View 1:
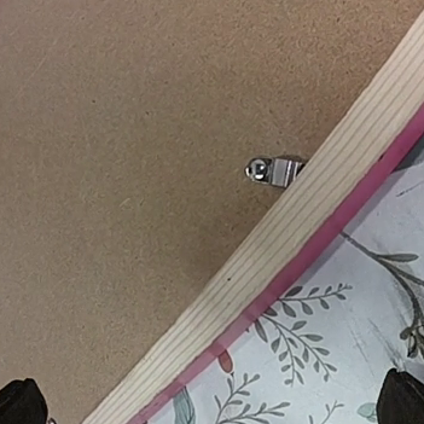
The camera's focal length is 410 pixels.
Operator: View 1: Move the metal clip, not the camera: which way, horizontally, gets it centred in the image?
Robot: Left
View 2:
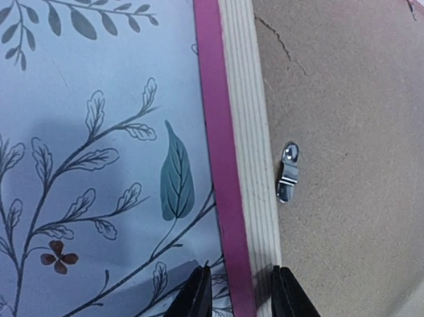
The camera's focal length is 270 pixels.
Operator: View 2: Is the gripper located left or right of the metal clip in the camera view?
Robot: Left
